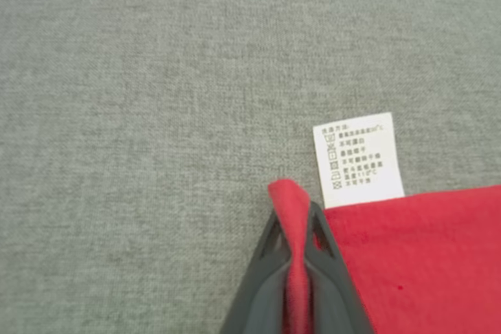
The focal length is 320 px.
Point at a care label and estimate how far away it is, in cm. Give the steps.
Pixel: (360, 179)
Endpoints: (351, 119), (364, 202)
Apparent span = √((364 − 351)² + (202 − 119)²) = 84 px
Physical span ≈ 2.8 cm
Distance from the camera = focal length × physical span ÷ apparent span = 320 × 2.8 ÷ 84 = 10.7 cm
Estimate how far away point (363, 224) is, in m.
0.094
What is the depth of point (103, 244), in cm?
8.5
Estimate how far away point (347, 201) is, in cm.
9.5
